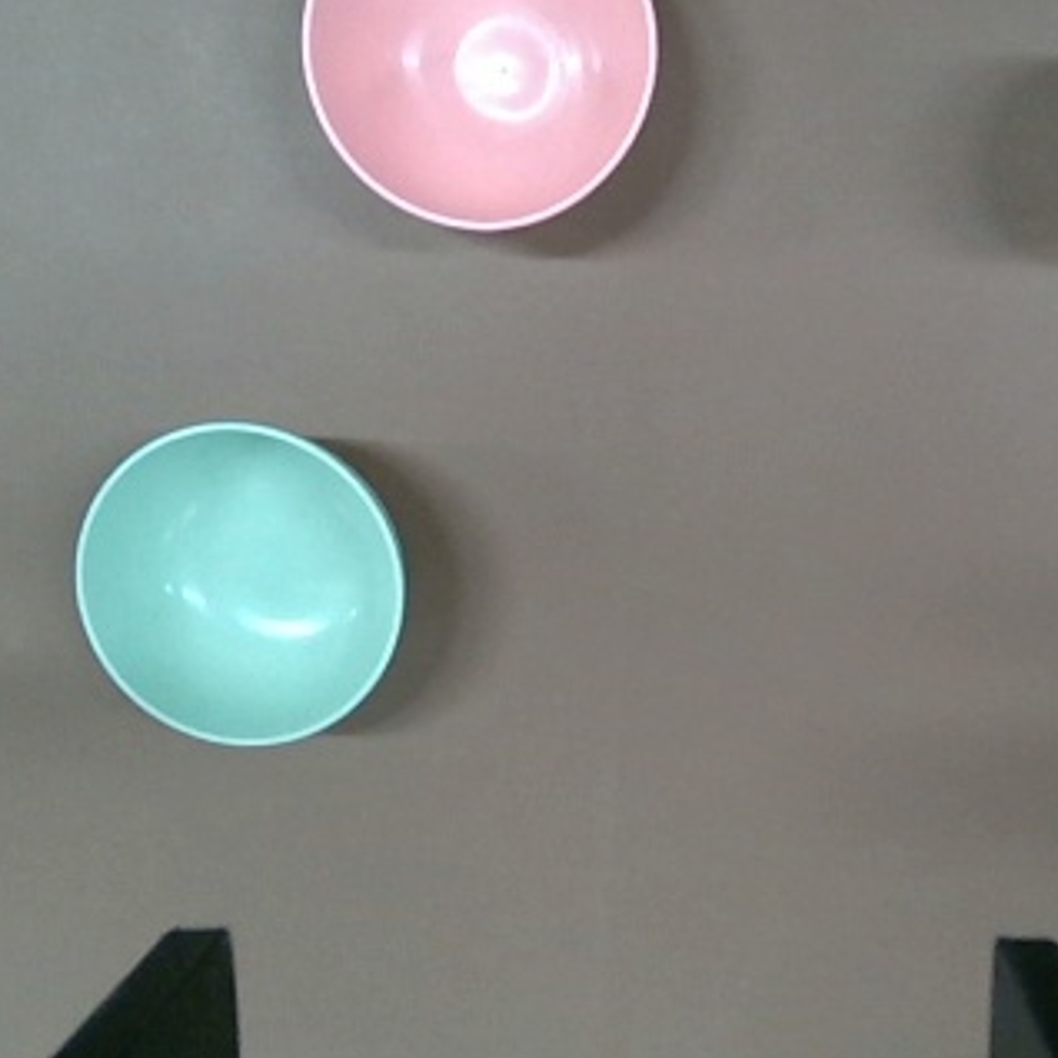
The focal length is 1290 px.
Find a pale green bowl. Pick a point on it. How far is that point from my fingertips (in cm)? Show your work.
Where the fingertips would meet: pixel (625, 966), depth ≈ 16.4 cm
Pale green bowl: pixel (244, 587), depth ≈ 57.3 cm
Forward = object depth - fingertip depth = 57.3 - 16.4 = 40.9 cm
Right of the fingertips ≈ -19.7 cm
Down from the fingertips ≈ -2.0 cm
Straight-line distance = sqrt(forward^2 + right^2 + down^2) = sqrt(40.9^2 + (-19.7)^2 + (-2.0)^2) = 45.4 cm
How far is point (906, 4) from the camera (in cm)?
52.9
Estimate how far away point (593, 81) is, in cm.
52.0
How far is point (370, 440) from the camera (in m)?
0.566
